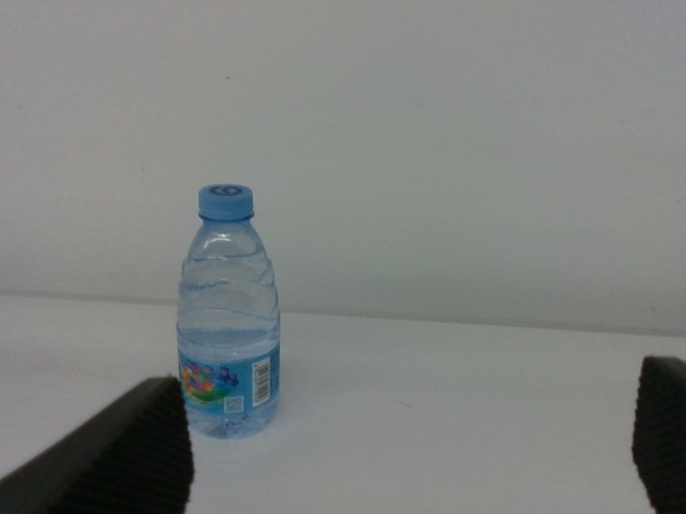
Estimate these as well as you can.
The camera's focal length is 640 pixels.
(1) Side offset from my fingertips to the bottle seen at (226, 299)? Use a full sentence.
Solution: The left/right gap between the gripper fingers and the bottle seen at (226, 299) measures 11.1 centimeters to the left.
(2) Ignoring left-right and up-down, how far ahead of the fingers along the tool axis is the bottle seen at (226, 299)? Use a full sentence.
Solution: Looking down the gripper's axis, the fingertips are behind the bottle seen at (226, 299) by 28.0 centimeters.
